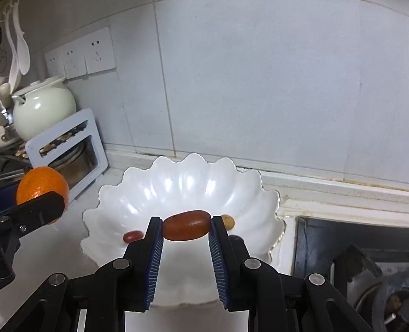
Roughly how far is the reddish-brown oval fruit at (x=186, y=224) from the mandarin at (x=42, y=184) in the actual scene?
A) 18.8 centimetres
B) 10.1 centimetres
B

Can you tell how much farther the camera is from the point at (x=310, y=92) than from the mandarin at (x=42, y=184)?
A) 17.9 centimetres
B) 8.2 centimetres
A

How much depth separates the reddish-brown oval fruit at (x=186, y=224) from the point at (x=57, y=258)?
A) 9.5 centimetres
B) 16.9 centimetres
B

Next, the distance between the point at (x=298, y=42) and the point at (x=57, y=258).
A) 84.4 centimetres
B) 51.4 centimetres
B

checking depth order, the point at (x=41, y=176) or the point at (x=66, y=51) nearer the camera?
A) the point at (x=66, y=51)
B) the point at (x=41, y=176)
B

